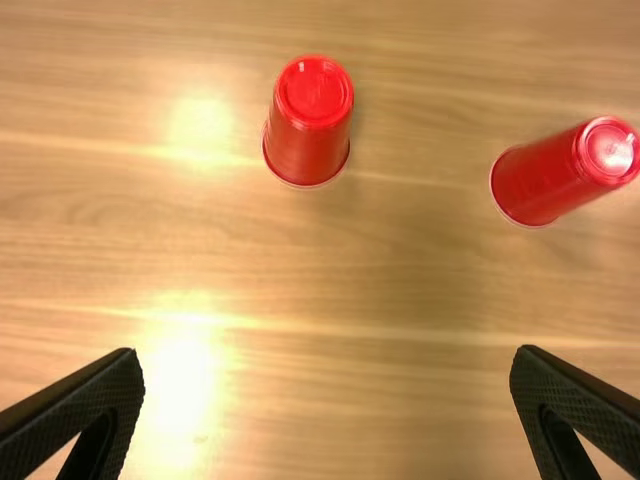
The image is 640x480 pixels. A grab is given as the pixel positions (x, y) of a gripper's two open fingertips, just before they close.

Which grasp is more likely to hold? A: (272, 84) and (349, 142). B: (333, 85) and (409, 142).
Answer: A

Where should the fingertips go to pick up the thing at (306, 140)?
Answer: [[259, 106], [358, 131]]

